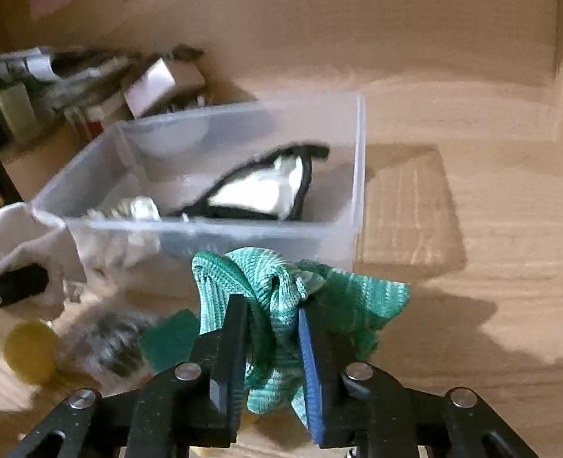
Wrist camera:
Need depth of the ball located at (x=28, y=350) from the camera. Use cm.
Its depth is about 17.4 cm.
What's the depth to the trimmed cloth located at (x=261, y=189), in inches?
The depth is 10.3 in.
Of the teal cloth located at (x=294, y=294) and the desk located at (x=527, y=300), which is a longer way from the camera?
The desk.
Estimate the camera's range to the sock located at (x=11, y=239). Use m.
Roughly 0.157 m.
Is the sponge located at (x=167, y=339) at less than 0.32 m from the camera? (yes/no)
yes
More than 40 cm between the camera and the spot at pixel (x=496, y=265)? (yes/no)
no
